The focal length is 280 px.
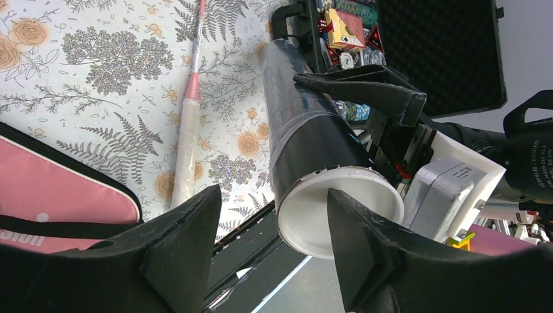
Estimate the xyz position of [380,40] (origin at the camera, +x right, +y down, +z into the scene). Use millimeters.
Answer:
(227, -263, 616)

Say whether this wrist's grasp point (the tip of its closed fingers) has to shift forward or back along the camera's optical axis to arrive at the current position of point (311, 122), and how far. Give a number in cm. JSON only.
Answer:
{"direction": "forward", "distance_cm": 3.3}

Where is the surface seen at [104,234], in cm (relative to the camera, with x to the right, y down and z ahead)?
(-19.8, 8.6, 31.8)

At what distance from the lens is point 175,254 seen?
84 millimetres

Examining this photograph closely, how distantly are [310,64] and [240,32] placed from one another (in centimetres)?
13.8

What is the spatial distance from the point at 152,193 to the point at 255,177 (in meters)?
0.169

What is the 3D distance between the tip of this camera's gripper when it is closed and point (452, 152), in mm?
112

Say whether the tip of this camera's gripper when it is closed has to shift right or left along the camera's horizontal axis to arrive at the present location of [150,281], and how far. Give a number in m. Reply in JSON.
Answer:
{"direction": "left", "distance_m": 0.029}

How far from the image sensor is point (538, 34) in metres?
0.531

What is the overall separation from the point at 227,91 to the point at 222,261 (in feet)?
0.895

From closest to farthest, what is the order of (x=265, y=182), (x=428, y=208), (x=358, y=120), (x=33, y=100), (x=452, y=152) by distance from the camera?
(x=428, y=208) < (x=452, y=152) < (x=33, y=100) < (x=265, y=182) < (x=358, y=120)

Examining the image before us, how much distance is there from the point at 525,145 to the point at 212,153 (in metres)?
0.370

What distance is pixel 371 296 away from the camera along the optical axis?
0.262ft

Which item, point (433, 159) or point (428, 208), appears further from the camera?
point (433, 159)

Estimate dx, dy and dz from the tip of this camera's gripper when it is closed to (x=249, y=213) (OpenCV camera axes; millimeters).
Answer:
(-46, 72, 323)

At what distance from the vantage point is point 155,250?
7.1 centimetres

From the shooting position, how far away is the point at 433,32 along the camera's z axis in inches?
22.57

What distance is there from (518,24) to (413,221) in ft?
2.073

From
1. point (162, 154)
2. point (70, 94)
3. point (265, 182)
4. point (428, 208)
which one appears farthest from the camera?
point (265, 182)

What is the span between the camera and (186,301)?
96 mm

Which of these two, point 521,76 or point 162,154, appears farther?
point 521,76

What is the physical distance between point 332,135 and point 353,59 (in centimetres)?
45.7

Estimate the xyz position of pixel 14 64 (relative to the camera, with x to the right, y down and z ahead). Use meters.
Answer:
(-0.293, -0.106, 0.310)

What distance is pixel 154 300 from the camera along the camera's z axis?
0.232 feet

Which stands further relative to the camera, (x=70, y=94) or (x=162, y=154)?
(x=162, y=154)

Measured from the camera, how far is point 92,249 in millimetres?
72

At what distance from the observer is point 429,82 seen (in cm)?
59.3
